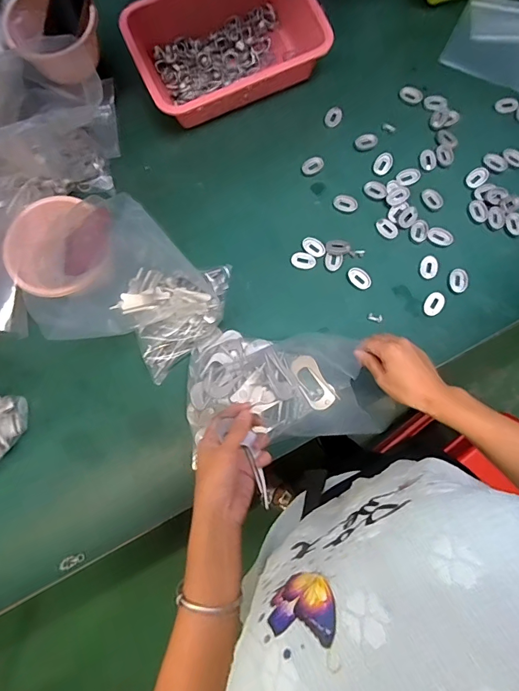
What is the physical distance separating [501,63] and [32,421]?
1007 millimetres

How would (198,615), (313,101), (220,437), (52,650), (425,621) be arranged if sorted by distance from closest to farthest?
(425,621) < (198,615) < (220,437) < (313,101) < (52,650)

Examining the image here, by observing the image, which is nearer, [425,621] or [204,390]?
[425,621]

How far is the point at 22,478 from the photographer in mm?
612

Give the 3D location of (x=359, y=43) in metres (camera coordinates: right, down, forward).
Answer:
(0.183, -0.555, 0.757)

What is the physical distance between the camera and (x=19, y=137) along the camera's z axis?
0.497 meters

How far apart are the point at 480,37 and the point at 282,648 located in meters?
0.967

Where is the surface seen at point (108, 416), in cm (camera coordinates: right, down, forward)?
(-22.7, 10.7, 62.0)

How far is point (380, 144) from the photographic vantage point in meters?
0.699

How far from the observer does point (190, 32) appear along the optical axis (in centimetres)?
73.2

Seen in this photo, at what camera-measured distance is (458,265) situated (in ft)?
2.108

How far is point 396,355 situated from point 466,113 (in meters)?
0.516

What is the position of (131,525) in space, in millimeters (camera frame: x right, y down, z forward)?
(-183, 258, 588)

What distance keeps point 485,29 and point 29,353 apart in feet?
3.194

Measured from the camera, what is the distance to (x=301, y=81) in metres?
0.732

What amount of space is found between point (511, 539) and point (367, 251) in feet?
1.724

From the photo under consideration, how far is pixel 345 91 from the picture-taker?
2.394 ft

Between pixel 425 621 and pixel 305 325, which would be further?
pixel 305 325

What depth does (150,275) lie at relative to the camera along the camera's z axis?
62.0 cm

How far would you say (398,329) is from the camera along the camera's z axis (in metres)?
0.631

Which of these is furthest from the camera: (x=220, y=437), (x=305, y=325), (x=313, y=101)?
(x=313, y=101)

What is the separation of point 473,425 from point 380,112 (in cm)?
56.7
